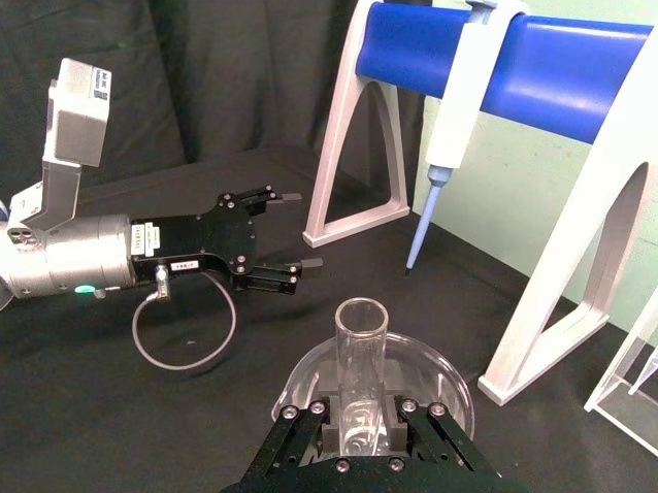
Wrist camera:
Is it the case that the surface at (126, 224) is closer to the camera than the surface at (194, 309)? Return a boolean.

True

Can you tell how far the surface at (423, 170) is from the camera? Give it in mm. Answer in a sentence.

The range from the camera to the surface at (423, 170) is 914 millimetres.

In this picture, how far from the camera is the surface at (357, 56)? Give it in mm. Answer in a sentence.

The range from the camera to the surface at (357, 56) is 428 millimetres.

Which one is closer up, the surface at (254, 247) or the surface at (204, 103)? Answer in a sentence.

Of the surface at (254, 247) and the surface at (204, 103), the shallower in depth is the surface at (254, 247).

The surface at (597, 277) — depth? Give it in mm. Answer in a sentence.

From the viewpoint of this photo, the surface at (597, 277) is 368 millimetres away.

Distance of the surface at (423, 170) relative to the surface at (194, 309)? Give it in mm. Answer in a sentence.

In the real scene, the surface at (194, 309) and the surface at (423, 170) are separated by 649 millimetres, point to point.

